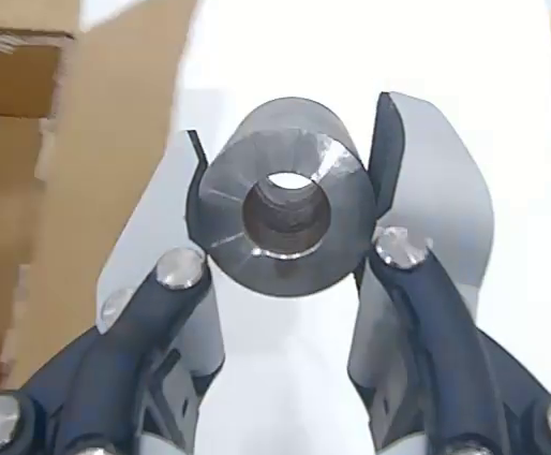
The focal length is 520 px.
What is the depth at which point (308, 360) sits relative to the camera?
0.439 metres

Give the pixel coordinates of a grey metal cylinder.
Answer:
(289, 213)

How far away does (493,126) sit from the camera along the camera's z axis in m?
0.451

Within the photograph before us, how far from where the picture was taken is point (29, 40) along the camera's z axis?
1.055 feet

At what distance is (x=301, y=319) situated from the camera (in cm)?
44.3

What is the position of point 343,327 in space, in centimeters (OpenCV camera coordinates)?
(5.1, 8.5, 44.1)

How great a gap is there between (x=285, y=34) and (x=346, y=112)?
0.095 m

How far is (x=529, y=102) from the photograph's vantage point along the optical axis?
45.3 cm

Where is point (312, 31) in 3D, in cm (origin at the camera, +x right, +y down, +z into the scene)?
(2.9, -17.4, 46.9)

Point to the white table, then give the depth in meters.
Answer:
[386, 30], 0.465 meters

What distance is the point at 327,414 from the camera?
0.433 m

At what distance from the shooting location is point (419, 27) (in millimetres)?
464

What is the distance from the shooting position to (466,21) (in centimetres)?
46.3
